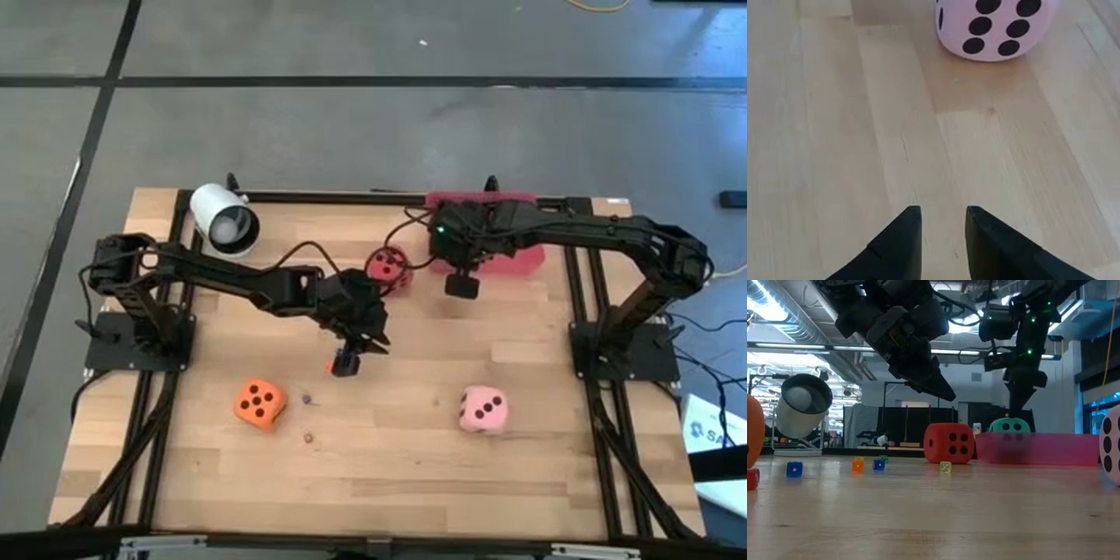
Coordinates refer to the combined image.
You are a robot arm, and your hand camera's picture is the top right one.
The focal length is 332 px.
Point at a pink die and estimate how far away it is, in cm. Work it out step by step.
Position in the image: (997, 13)
Endpoints: (935, 19), (1052, 19)
Size in the image = 1052 − 935 = 117 px
Real size ≈ 8.6 cm
Depth = focal length × real size / size in the image = 332 × 8.6 / 117 = 24.4 cm
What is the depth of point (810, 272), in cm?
18.8
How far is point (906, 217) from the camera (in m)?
0.094
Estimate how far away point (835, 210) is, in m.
0.206
